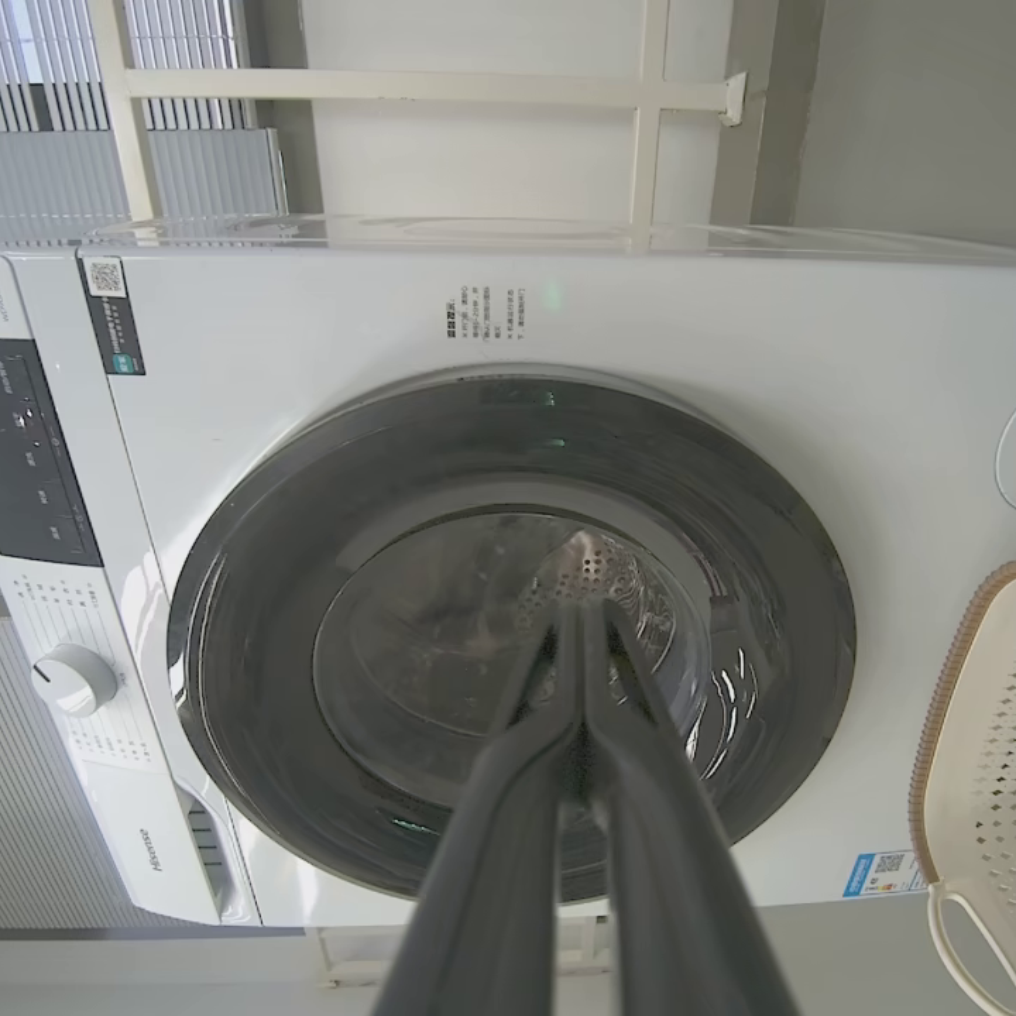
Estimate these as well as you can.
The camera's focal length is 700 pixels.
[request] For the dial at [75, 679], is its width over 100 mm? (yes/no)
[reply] No
